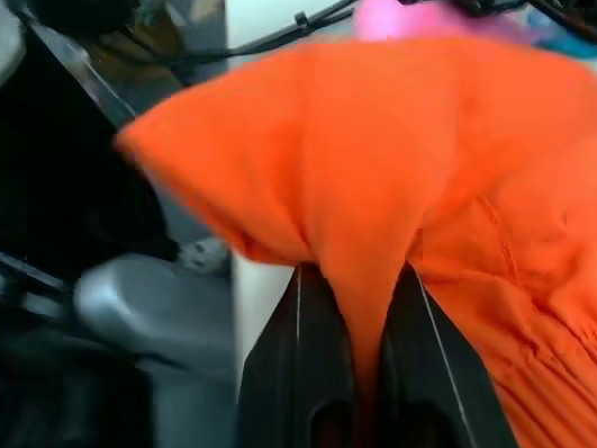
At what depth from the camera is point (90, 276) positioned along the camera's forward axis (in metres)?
0.426

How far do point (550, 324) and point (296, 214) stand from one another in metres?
0.058

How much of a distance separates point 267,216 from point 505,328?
0.181ft

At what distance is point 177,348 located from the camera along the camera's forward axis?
1.371 feet

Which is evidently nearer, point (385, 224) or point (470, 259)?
point (385, 224)

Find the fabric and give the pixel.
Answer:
(405,146)

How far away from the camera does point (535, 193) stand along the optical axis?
99 millimetres

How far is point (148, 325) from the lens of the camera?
1.326ft

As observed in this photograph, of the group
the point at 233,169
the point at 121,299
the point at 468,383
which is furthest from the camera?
the point at 121,299

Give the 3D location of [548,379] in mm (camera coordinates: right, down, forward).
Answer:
(48, 30, 84)

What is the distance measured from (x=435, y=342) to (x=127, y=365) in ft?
1.295

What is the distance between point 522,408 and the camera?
0.083 meters

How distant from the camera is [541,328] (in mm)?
90

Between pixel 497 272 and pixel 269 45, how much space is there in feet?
0.916

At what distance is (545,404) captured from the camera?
82 millimetres

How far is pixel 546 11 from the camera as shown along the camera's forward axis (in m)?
0.145

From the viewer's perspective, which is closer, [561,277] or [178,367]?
[561,277]

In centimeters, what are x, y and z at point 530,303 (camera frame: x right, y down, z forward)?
(4.9, 1.7, 9.3)
